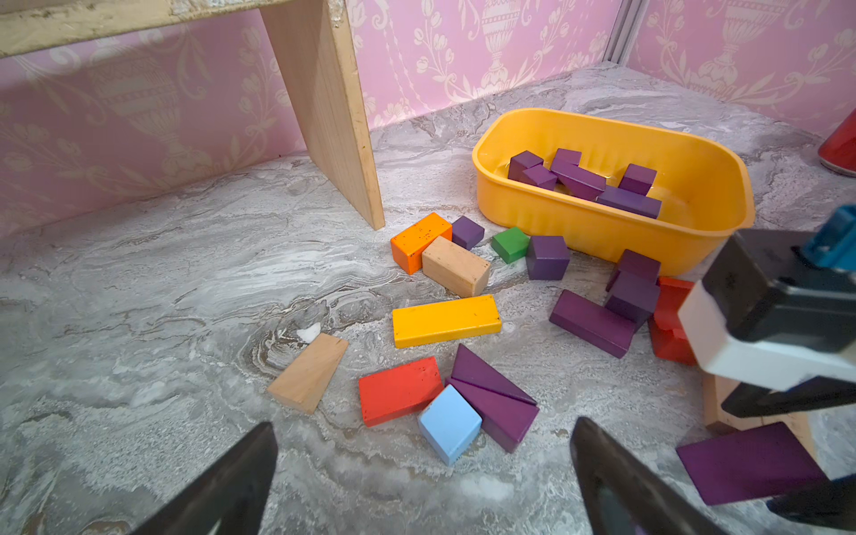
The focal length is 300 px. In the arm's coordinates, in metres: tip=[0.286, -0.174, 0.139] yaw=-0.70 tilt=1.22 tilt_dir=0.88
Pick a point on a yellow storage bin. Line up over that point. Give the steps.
Yellow storage bin: at (702, 188)
Where the gripper would land: (431, 497)
Error right in the picture ≈ 0.298 m
Error up in the picture ≈ 0.246 m
Picture right, in the arm's axes = (cos(yaw), sin(yaw)) = (cos(-0.70), sin(-0.70)) = (0.765, -0.644)
Picture up, in the arm's axes = (-sin(yaw), cos(yaw)) = (0.644, 0.765)
Move = error right × picture right + error up × picture up = 0.298 × (0.765, -0.644) + 0.246 × (0.644, 0.765) = (0.386, -0.004) m
Goal = tip + move = (0.286, -0.174) + (0.386, -0.004) = (0.672, -0.178) m
Distance to move = √(0.386² + (-0.004)²) = 0.386 m
Lined up already (within 0.02 m)? 0.386 ≥ 0.02, so no
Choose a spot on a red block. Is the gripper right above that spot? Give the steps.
Red block: at (399, 391)
Where the gripper would land: (431, 497)
Error right in the picture ≈ -0.021 m
Error up in the picture ≈ 0.056 m
Picture right, in the arm's axes = (cos(yaw), sin(yaw)) = (cos(-0.70), sin(-0.70)) = (0.765, -0.644)
Picture up, in the arm's axes = (-sin(yaw), cos(yaw)) = (0.644, 0.765)
Move = error right × picture right + error up × picture up = -0.021 × (0.765, -0.644) + 0.056 × (0.644, 0.765) = (0.020, 0.056) m
Goal = tip + move = (0.286, -0.174) + (0.020, 0.056) = (0.306, -0.118) m
Distance to move = √(0.020² + 0.056²) = 0.059 m
Lined up (within 0.02 m)? 0.059 ≥ 0.02, so no
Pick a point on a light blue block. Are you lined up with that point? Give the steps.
Light blue block: at (450, 422)
Where the gripper would land: (431, 497)
Error right in the picture ≈ 0.013 m
Error up in the picture ≈ 0.032 m
Picture right, in the arm's axes = (cos(yaw), sin(yaw)) = (cos(-0.70), sin(-0.70)) = (0.765, -0.644)
Picture up, in the arm's axes = (-sin(yaw), cos(yaw)) = (0.644, 0.765)
Move = error right × picture right + error up × picture up = 0.013 × (0.765, -0.644) + 0.032 × (0.644, 0.765) = (0.031, 0.016) m
Goal = tip + move = (0.286, -0.174) + (0.031, 0.016) = (0.317, -0.158) m
Distance to move = √(0.031² + 0.016²) = 0.035 m
Lined up (within 0.02 m)? 0.035 ≥ 0.02, so no
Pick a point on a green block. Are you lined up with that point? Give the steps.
Green block: at (509, 242)
Where the gripper would land: (431, 497)
Error right in the picture ≈ 0.085 m
Error up in the picture ≈ 0.196 m
Picture right, in the arm's axes = (cos(yaw), sin(yaw)) = (cos(-0.70), sin(-0.70)) = (0.765, -0.644)
Picture up, in the arm's axes = (-sin(yaw), cos(yaw)) = (0.644, 0.765)
Move = error right × picture right + error up × picture up = 0.085 × (0.765, -0.644) + 0.196 × (0.644, 0.765) = (0.191, 0.095) m
Goal = tip + move = (0.286, -0.174) + (0.191, 0.095) = (0.477, -0.079) m
Distance to move = √(0.191² + 0.095²) = 0.213 m
Lined up (within 0.02 m)? 0.213 ≥ 0.02, so no
